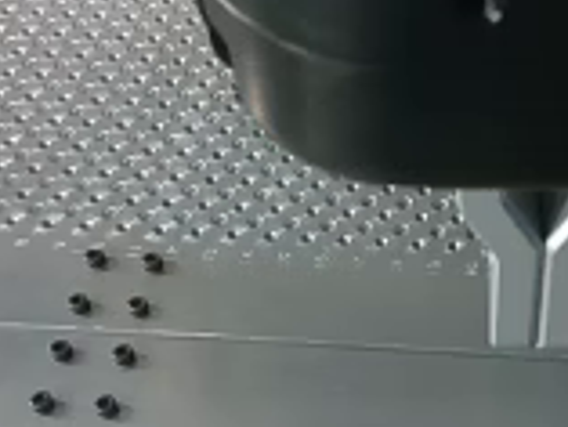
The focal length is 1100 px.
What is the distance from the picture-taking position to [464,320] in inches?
21.50

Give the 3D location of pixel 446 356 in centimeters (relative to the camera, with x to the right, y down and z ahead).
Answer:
(7.9, 7.0, 53.2)

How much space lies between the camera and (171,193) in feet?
2.062

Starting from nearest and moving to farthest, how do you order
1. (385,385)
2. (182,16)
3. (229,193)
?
(385,385)
(229,193)
(182,16)

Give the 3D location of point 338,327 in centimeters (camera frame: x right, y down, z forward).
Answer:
(2.7, 5.7, 55.2)

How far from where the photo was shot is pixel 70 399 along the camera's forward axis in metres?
0.540

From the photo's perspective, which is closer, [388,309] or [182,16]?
[388,309]

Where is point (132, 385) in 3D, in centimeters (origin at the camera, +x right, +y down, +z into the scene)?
(-7.2, 8.3, 54.2)

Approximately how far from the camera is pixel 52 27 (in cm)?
74.2

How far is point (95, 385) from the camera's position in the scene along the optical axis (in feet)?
1.784

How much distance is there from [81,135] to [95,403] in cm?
19.2

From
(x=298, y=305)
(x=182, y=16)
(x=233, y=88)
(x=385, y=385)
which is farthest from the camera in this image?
(x=182, y=16)

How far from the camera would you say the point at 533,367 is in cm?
52.2

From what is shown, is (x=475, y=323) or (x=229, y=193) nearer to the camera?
(x=475, y=323)

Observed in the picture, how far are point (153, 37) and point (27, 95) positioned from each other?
0.285ft

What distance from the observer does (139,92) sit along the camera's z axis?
0.691 m

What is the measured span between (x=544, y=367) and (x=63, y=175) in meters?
0.294

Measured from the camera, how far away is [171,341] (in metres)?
0.558

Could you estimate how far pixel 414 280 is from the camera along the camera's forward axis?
0.568m

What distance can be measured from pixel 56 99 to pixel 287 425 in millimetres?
278

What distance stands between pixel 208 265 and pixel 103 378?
3.23 inches

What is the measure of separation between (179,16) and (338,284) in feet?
0.828
